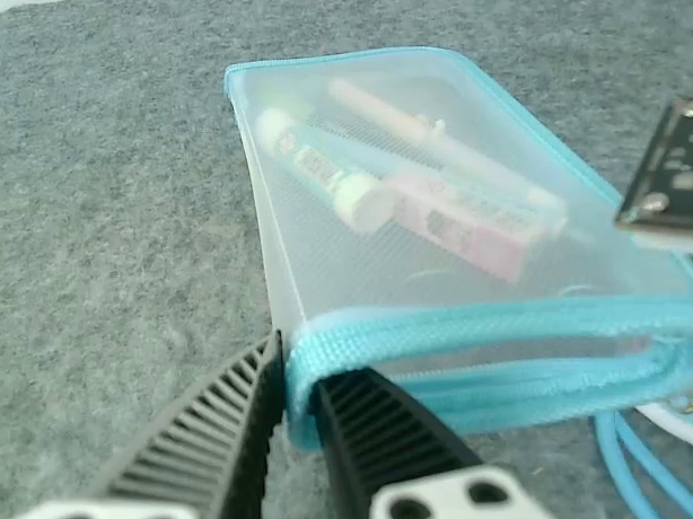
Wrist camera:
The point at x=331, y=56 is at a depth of 271 millimetres.
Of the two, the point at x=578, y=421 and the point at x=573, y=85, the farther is the point at x=573, y=85.
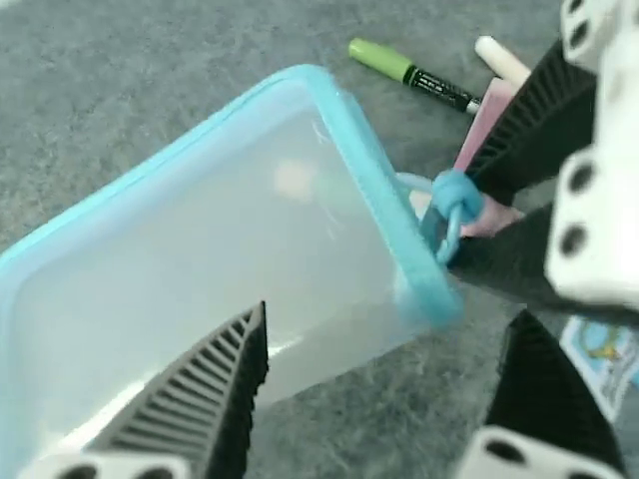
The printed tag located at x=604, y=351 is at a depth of 176 millimetres.
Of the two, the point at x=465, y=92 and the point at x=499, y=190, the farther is the point at x=465, y=92.
